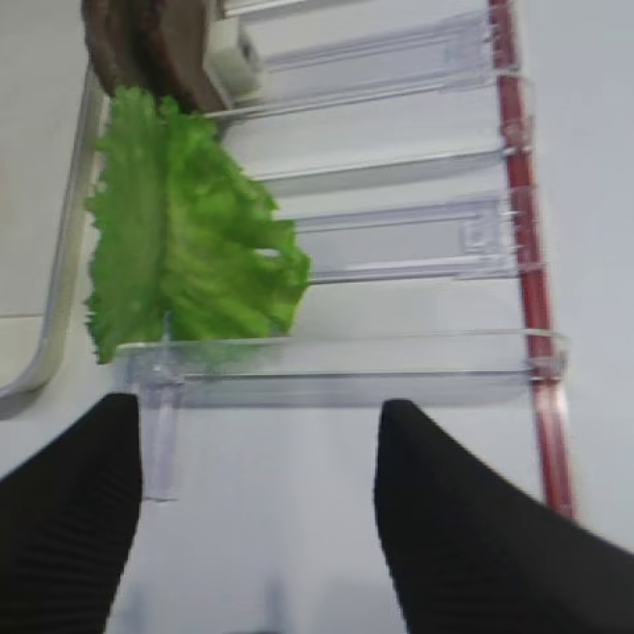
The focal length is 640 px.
Prompt: Teleop check — nudging the hand 6 centimetres forward, would it still be short of the red strip?
Response: yes

Prompt: how far is the lettuce in front of gripper along the direction its pointing
Use a full sentence.
Response: Projected onto the approach axis, the distance from the fingertips to the lettuce comes to 14.7 centimetres.

Prompt: What lateral correction lines the TCP up with the red strip? Use a full sentence.
Response: For the fingers to line up with the red strip, the hand should shift 11.1 centimetres right.

Prompt: Estimate the left/right move needed to align the gripper with the lettuce. Use a full sentence.
Response: I need to move sideways to line up with the lettuce, and the move is 2.9 centimetres left.

